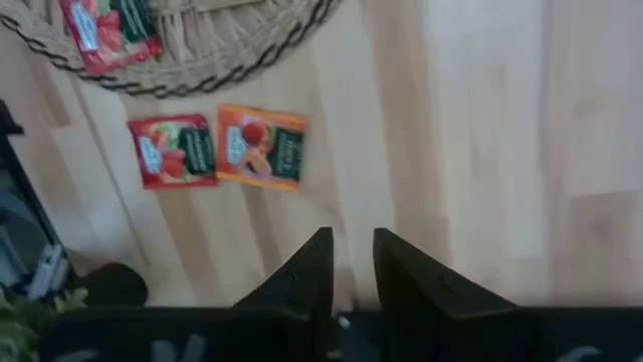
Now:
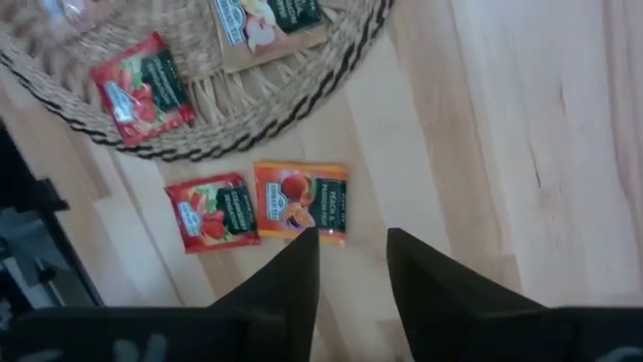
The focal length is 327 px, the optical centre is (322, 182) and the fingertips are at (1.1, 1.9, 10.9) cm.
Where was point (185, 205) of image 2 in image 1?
[146, 141]
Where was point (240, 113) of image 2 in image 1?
[208, 53]
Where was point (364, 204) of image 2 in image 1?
[319, 157]
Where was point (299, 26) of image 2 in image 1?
out of view
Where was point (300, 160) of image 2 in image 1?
[263, 107]
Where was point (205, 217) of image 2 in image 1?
[165, 155]
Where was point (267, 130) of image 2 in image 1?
[233, 73]
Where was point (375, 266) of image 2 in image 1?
[324, 217]
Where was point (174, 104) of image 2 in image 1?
[141, 35]
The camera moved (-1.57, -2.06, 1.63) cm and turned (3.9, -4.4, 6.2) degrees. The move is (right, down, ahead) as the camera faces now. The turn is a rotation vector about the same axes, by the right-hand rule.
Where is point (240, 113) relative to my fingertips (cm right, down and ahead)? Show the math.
In image 1: (208, 53)
Lens distortion: small
Without the rotation = (208, 53) rotated by (-3.9, 4.4, -6.2) degrees = (226, 92)
Shift in y = 92 - 113 = -21 px
Pixels from centre = 92 - 182 = -90 px
Depth = (focal length × move down - pixels from centre × move ahead) / shift = (327 × (-2.06) - (-90) × 1.63) / (-21) = (-673.62 - (-146.7)) / (-21) = -526.92 / (-21) = 25.1 cm
Right of the camera = (x - centre x) × depth / focal length = (240 - 322) × 25.1 / 327 = -6.3 cm
Down from the camera = (y - centre y) × depth / focal length = (113 - 182) × 25.1 / 327 = -5.3 cm
From the fingertips = (right, down, depth) - fingertips = (-6.3, -5.3, 25.1) - (1.1, 1.9, 10.9) = (-7.4, -7.2, 14.2) cm
Would closing now pinch that exact spot? no
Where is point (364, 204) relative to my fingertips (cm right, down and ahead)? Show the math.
In image 1: (319, 157)
Lens distortion: small
Without the rotation = (319, 157) rotated by (-3.9, 4.4, -6.2) degrees = (343, 178)
Shift in y = 178 - 204 = -26 px
Pixels from centre = 178 - 182 = -4 px
Depth = (focal length × move down - pixels from centre × move ahead) / shift = (327 × (-2.06) - (-4) × 1.63) / (-26) = (-673.62 - (-6.52)) / (-26) = -667.1 / (-26) = 25.7 cm
Right of the camera = (x - centre x) × depth / focal length = (364 - 322) × 25.7 / 327 = 3.3 cm
Down from the camera = (y - centre y) × depth / focal length = (204 - 182) × 25.7 / 327 = 1.7 cm
From the fingertips = (right, down, depth) - fingertips = (3.3, 1.7, 25.7) - (1.1, 1.9, 10.9) = (2.2, -0.2, 14.8) cm
Would closing now pinch that exact spot? no
